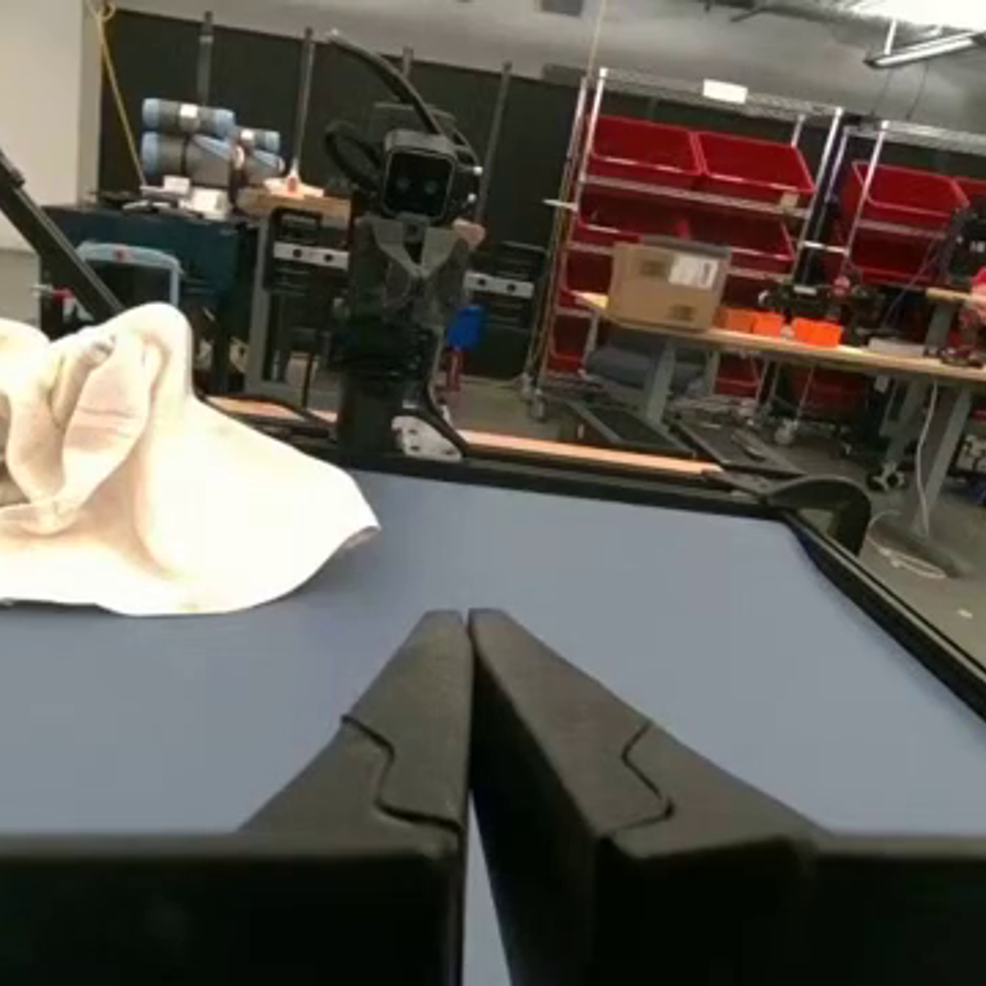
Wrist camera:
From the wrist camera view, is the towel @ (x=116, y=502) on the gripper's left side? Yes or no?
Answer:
Yes
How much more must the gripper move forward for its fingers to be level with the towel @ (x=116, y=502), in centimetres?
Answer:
39.6cm
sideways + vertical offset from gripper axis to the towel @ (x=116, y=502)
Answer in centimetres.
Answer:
Left 17.0cm, down 13.1cm
